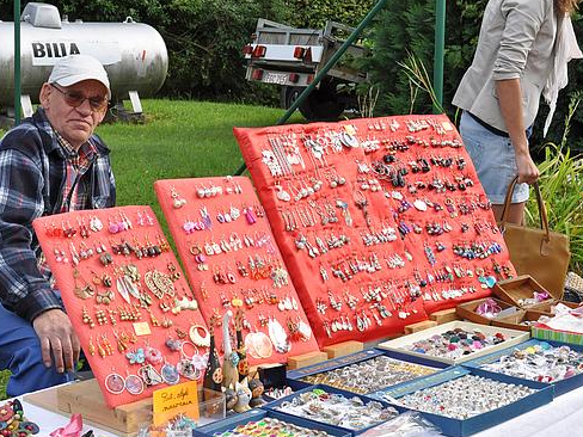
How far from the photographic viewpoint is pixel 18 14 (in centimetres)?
572

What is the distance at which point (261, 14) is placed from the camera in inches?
655

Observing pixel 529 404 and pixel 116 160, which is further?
pixel 116 160

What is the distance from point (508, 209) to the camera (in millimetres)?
3553

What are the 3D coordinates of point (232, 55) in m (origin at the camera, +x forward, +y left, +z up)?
(16.25, 1.04, 2.87)

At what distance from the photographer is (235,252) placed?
2.22 meters

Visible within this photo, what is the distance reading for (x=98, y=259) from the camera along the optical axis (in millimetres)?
1985

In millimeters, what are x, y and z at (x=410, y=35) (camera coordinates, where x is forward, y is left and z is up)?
(7140, -924, 1426)

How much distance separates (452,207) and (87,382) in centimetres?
132

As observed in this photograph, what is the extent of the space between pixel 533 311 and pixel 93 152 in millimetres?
1349

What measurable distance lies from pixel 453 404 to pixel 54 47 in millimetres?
9553

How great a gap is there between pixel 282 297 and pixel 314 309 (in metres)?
0.11

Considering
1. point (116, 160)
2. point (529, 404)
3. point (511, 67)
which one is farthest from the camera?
point (116, 160)

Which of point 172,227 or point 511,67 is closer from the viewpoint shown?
point 172,227

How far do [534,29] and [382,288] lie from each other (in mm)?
1367

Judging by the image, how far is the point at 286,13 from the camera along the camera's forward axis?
56.0ft

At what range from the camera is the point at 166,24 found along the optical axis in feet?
52.0

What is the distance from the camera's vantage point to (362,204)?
259 centimetres

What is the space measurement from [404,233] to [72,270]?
3.51 feet

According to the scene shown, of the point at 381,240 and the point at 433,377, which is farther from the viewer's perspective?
the point at 381,240

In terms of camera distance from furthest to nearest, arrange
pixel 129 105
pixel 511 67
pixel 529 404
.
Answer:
pixel 129 105 > pixel 511 67 > pixel 529 404

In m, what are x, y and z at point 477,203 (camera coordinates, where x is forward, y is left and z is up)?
(2.92, -0.59, 0.05)

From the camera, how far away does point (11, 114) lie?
11.0 meters
